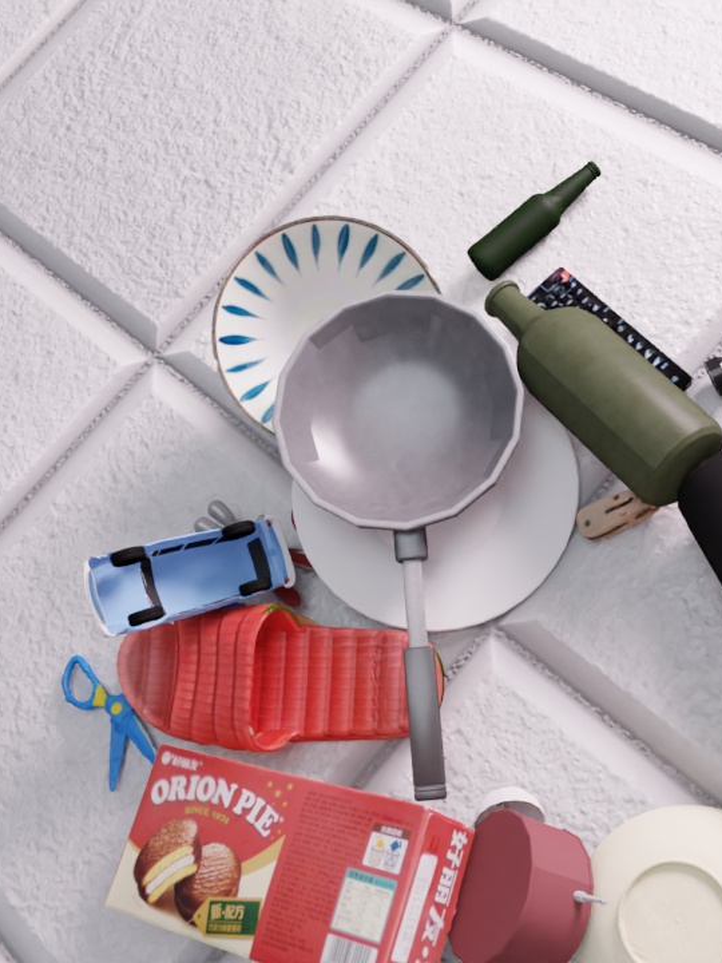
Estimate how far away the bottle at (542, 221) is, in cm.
97.0
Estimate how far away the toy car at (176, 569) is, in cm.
86.1
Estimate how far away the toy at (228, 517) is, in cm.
93.0
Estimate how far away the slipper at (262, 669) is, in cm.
86.4
